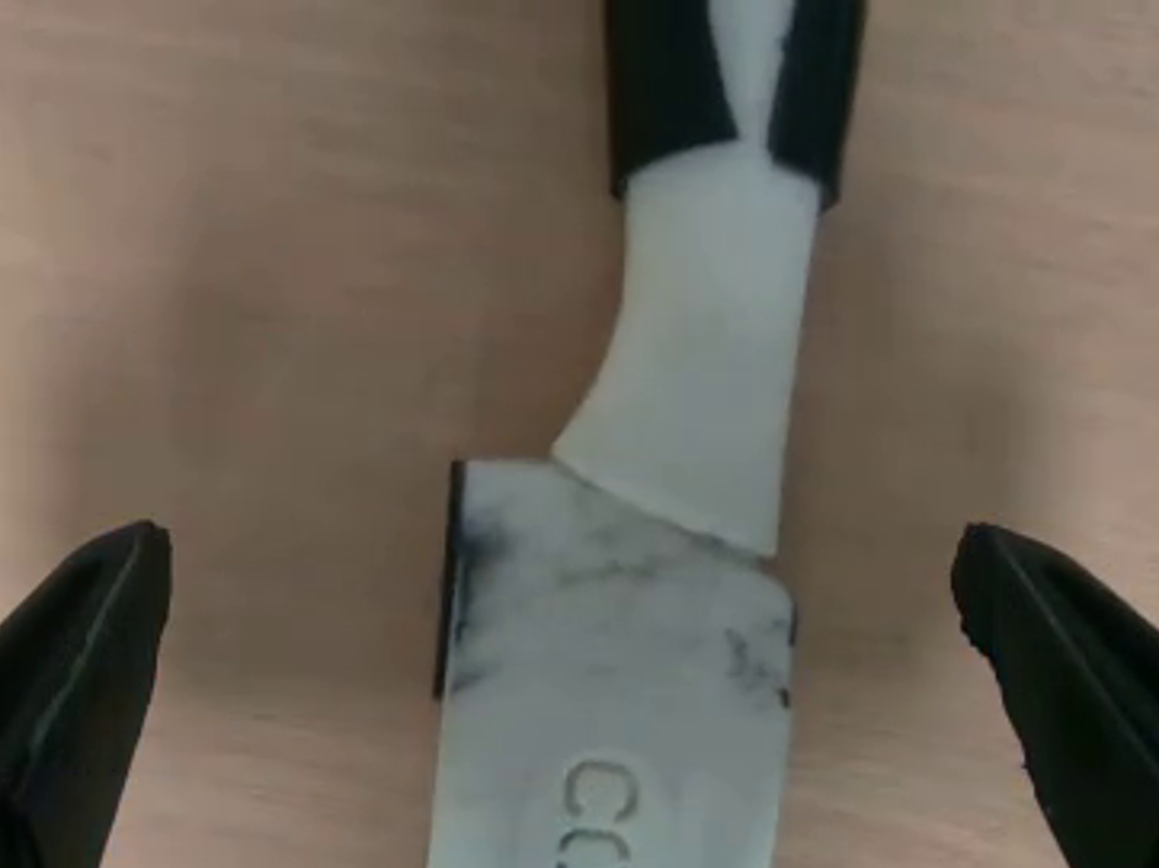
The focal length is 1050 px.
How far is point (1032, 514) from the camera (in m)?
0.154
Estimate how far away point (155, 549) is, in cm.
11.9
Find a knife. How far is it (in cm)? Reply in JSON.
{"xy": [619, 619], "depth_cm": 13.9}
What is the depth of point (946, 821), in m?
0.155
